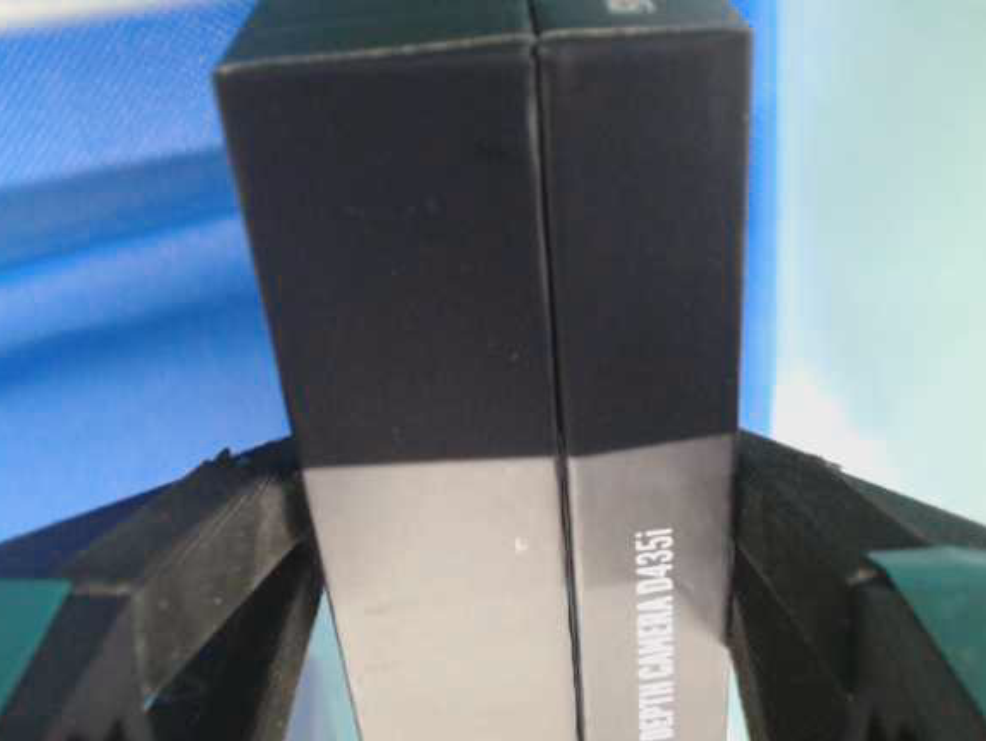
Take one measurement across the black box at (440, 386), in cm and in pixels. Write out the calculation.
Physical size ≈ 2.9 cm
Opposite edges: (286, 396), (550, 379)
Size in pixels = √((550 - 286)² + (396 - 379)²) = 265 px
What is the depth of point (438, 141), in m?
0.106
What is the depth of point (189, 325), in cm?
22.7
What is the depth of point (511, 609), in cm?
14.0
